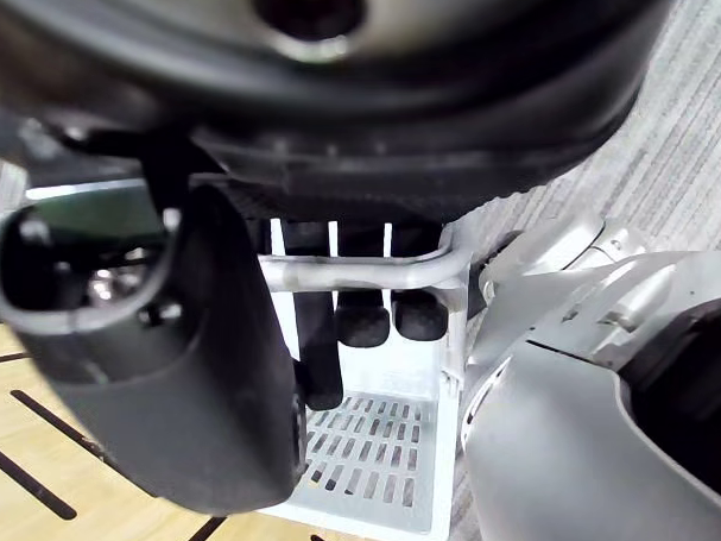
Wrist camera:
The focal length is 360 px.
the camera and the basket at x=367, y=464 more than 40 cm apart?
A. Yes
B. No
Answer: B.
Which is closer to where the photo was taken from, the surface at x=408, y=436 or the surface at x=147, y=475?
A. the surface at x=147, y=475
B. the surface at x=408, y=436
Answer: A.
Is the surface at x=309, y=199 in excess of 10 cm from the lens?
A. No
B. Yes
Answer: A.
